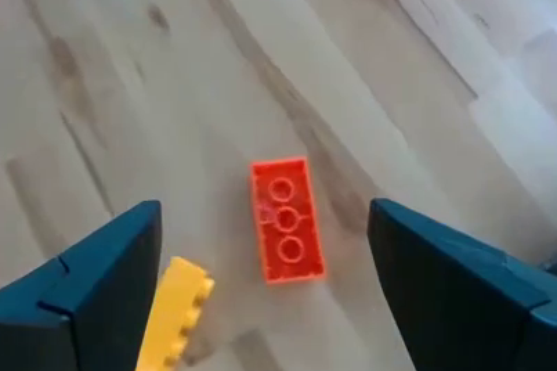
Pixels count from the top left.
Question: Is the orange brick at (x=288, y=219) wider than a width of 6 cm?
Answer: no

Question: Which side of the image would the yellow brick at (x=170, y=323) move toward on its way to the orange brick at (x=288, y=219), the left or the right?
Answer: right

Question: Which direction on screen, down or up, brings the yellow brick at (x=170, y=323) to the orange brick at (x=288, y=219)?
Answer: up

